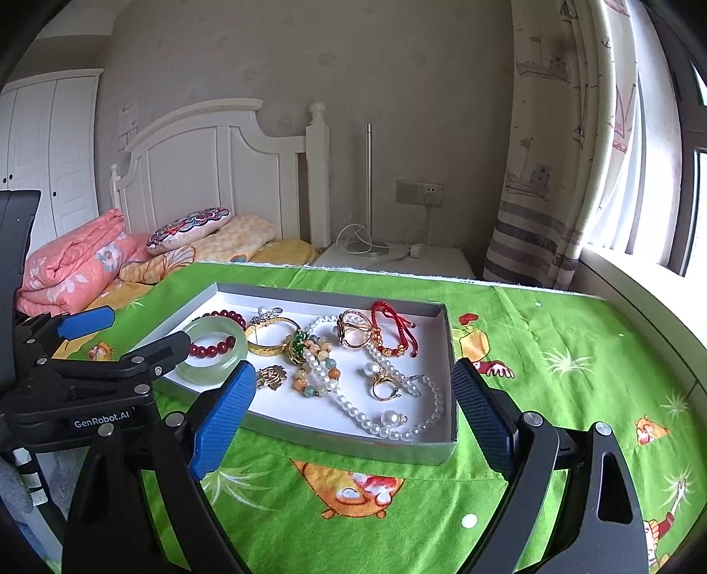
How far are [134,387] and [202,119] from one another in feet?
4.344

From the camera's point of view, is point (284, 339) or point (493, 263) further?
point (493, 263)

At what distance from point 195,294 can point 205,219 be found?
25.58 inches

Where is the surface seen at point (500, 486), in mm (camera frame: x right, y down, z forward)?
(94, 127, 125)

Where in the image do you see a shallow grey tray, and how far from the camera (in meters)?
[446, 450], 0.137 meters

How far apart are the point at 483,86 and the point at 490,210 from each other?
49.8 centimetres

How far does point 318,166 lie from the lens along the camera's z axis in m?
0.935

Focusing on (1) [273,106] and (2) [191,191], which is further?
(2) [191,191]

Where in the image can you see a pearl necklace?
(388, 424)

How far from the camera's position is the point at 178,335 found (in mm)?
135

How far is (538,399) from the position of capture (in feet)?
0.608

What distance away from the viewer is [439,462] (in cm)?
14.6

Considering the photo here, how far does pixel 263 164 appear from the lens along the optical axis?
3.211 ft

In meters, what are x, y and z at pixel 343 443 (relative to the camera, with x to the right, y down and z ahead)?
(-0.008, 0.094, 0.150)

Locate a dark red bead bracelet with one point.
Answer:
[211, 349]

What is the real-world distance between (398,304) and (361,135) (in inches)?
33.80

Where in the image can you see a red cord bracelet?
(388, 318)

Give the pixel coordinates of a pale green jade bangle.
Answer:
[193, 372]

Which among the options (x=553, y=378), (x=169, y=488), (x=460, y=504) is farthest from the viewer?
(x=553, y=378)

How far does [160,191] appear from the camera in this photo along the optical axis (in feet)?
3.681

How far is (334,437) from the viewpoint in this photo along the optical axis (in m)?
0.148

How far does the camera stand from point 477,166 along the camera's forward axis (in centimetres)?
86.2

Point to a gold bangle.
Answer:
[266,344]
